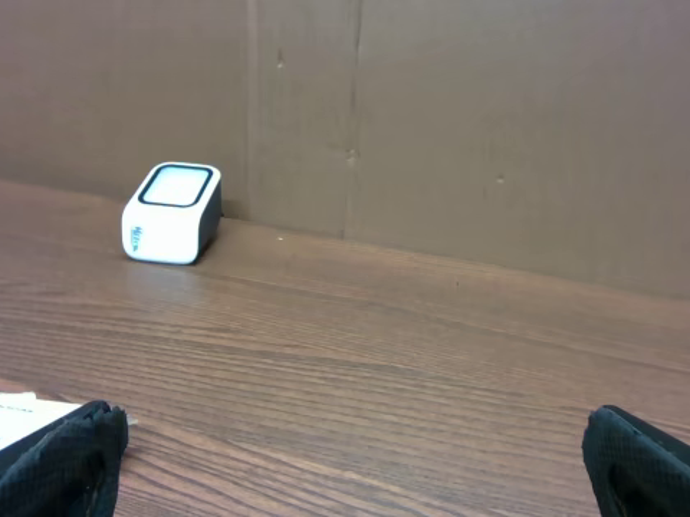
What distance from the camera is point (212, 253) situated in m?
0.593

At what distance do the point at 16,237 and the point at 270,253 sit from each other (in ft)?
1.037

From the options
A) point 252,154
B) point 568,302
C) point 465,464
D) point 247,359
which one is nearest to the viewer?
point 465,464

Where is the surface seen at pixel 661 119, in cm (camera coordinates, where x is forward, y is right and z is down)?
(50.4, 35.6, -15.6)

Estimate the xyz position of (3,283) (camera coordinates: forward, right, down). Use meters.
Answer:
(0.493, -0.353, 0.026)

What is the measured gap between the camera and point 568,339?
47.2 centimetres

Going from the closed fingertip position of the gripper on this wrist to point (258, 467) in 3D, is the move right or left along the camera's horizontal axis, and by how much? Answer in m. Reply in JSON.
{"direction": "left", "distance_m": 0.061}

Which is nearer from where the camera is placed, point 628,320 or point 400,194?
point 628,320

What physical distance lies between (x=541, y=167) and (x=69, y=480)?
1.902 feet

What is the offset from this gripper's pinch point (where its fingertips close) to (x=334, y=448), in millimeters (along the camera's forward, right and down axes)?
(232, -11, 99)

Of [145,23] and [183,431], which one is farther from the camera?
[145,23]

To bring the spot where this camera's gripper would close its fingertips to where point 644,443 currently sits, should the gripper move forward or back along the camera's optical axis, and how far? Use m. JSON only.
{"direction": "back", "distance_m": 0.019}

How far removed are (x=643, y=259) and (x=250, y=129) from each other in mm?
540

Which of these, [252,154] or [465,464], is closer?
[465,464]

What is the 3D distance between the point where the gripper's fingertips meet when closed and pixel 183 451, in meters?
0.266

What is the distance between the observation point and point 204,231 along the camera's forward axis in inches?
22.44

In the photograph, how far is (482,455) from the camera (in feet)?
1.077

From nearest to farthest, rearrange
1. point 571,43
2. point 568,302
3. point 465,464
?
point 465,464 → point 571,43 → point 568,302

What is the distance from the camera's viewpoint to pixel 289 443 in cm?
32.8

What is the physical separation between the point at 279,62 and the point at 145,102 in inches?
8.55

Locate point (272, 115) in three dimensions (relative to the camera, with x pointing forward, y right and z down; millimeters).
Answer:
(628, -97, -192)

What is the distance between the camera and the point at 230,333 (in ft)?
1.448

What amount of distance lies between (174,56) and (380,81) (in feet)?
0.936

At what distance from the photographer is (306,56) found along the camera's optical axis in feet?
1.917

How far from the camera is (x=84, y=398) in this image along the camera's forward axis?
35.4 centimetres

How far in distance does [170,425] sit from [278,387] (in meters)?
0.084

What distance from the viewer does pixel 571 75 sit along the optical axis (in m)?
0.512
